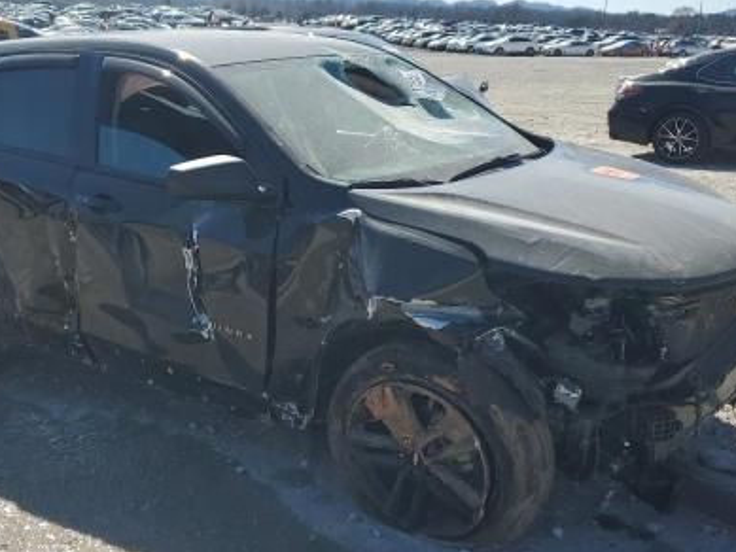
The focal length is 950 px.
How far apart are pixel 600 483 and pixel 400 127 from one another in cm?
168

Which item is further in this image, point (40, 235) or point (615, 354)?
point (40, 235)

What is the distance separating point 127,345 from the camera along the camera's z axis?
4042mm

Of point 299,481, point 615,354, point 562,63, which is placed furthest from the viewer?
point 562,63

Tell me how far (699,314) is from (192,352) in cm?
192

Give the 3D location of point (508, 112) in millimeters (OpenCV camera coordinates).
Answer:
(2545, -2987, 17545)

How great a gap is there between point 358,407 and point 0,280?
2.08 m

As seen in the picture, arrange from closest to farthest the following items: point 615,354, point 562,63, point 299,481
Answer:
1. point 615,354
2. point 299,481
3. point 562,63

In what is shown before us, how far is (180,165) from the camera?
11.2 ft

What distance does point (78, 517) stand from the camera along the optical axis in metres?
3.68

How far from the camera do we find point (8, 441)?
4.30 metres

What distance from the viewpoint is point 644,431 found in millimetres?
3159

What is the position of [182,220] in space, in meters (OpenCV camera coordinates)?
(-0.73, -0.22, 3.70)

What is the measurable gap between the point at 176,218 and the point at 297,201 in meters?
0.56

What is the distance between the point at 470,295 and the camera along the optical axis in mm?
3125

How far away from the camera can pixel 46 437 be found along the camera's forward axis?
4333 mm

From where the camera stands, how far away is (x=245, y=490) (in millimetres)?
3862

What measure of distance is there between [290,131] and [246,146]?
0.63 ft

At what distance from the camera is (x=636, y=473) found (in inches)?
138

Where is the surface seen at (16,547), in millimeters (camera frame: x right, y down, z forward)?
(-1309, 1010, 3473)

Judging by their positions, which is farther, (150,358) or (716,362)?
(150,358)

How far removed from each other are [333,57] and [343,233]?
1357 mm

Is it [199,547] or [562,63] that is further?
[562,63]
